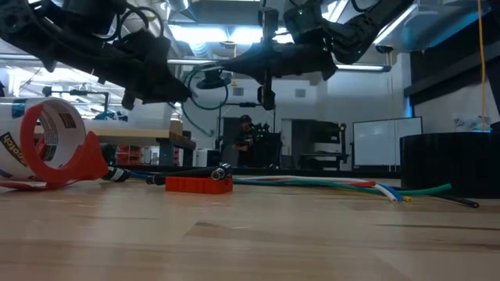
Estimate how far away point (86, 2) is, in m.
0.365
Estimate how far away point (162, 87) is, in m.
0.424
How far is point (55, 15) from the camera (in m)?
0.367
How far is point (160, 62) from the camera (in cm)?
36.2
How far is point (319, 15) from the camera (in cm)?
50.3
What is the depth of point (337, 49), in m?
0.468
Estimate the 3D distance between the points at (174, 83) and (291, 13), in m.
0.271
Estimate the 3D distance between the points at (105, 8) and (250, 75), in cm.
24.4
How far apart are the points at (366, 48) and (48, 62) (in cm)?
52.9
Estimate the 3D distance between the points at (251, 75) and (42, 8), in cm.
31.8
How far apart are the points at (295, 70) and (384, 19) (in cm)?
17.7
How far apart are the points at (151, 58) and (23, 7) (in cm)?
19.1
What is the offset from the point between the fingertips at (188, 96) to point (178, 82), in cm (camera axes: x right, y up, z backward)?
-1.1, 2.0, 2.9
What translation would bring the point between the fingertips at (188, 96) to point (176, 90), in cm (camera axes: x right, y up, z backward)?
-1.3, 0.5, 3.5
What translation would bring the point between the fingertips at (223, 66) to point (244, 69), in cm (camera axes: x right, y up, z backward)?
3.8, -0.6, 0.5
